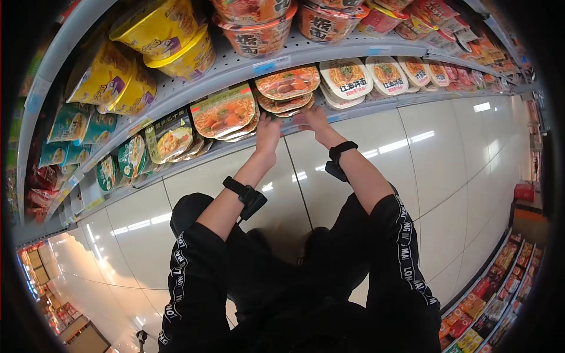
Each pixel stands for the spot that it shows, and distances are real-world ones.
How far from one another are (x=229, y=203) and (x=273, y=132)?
16.6 cm

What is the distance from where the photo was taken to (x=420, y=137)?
3.48 metres

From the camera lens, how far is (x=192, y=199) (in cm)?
37.5

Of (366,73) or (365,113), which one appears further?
(365,113)

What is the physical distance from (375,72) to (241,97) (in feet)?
1.35

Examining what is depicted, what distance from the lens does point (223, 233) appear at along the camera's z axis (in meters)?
0.32

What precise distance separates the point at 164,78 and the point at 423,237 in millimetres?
1293

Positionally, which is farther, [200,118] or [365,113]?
[365,113]

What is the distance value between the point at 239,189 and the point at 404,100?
755 millimetres

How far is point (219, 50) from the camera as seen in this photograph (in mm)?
302

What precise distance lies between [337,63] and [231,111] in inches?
13.00

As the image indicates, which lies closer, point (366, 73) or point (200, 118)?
point (200, 118)

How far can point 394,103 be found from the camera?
59.9 cm

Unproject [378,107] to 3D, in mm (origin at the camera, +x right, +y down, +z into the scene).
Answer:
(394, -277, 609)

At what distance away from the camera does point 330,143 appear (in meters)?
0.41

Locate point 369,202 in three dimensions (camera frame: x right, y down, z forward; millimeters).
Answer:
(184, 53, 338)

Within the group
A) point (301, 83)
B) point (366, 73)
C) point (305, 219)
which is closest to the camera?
point (301, 83)

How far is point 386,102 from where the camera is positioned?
1.945 feet

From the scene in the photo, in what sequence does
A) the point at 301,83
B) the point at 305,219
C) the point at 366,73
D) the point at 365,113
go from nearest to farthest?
1. the point at 301,83
2. the point at 366,73
3. the point at 365,113
4. the point at 305,219

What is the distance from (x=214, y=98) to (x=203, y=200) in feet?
0.79

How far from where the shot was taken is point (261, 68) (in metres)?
0.32

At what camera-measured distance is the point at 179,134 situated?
0.38m

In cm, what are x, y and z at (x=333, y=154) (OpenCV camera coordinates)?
(12.6, -5.1, 40.8)
